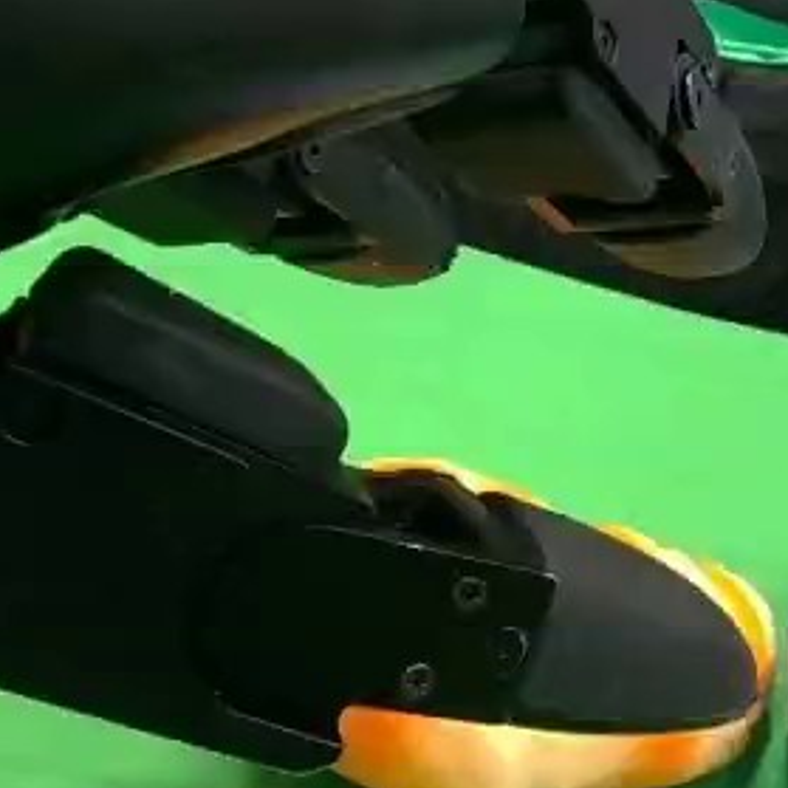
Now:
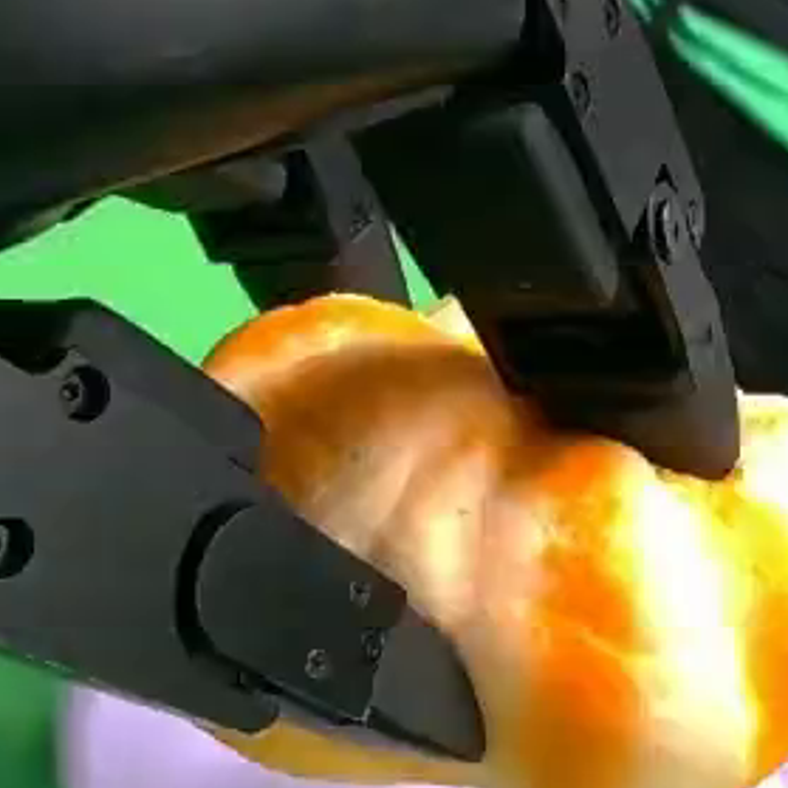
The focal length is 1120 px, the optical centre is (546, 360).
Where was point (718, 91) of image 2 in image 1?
out of view
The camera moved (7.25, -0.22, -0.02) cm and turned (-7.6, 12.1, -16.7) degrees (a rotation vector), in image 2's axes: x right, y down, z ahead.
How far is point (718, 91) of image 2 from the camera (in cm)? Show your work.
Same point in image 1: out of view, so can't triangulate
Estimated depth ≈ 79.6 cm
